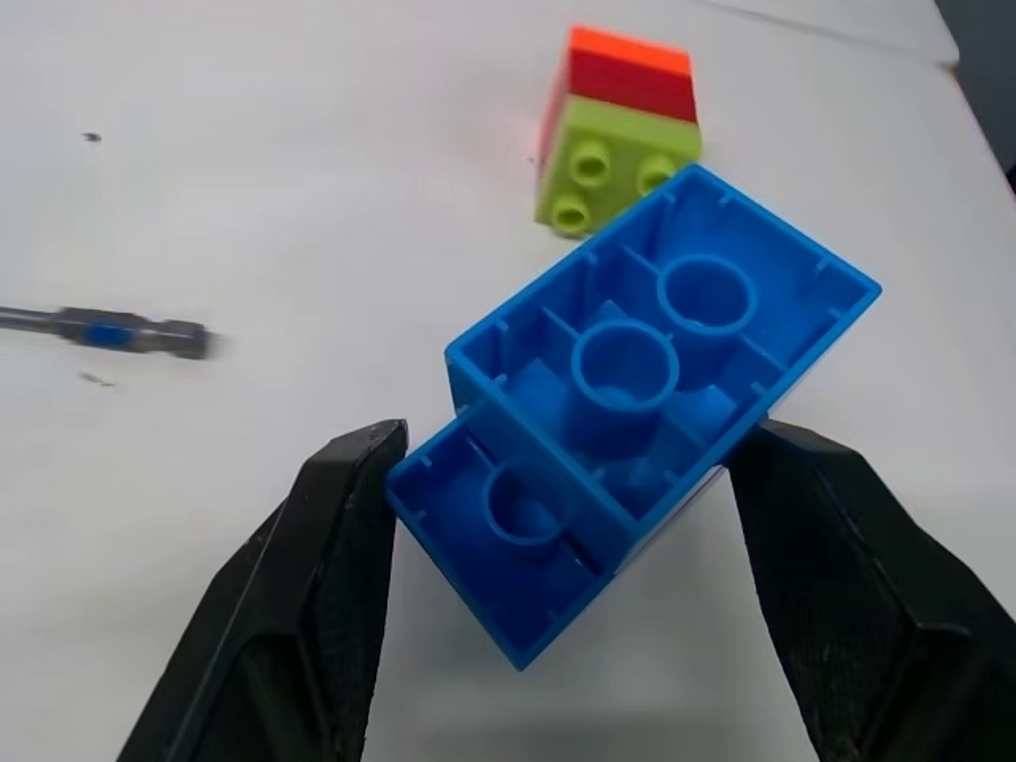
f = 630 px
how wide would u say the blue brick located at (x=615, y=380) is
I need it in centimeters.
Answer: Roughly 3.4 centimeters.
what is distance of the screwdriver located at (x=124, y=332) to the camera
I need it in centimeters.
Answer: Roughly 12.8 centimeters.
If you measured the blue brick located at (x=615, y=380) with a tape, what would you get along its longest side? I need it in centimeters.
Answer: My estimate is 6.9 centimeters.
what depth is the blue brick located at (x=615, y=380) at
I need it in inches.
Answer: Roughly 3.5 inches from the viewpoint.
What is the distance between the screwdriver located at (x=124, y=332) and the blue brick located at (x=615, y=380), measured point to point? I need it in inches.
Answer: They're about 4.0 inches apart.
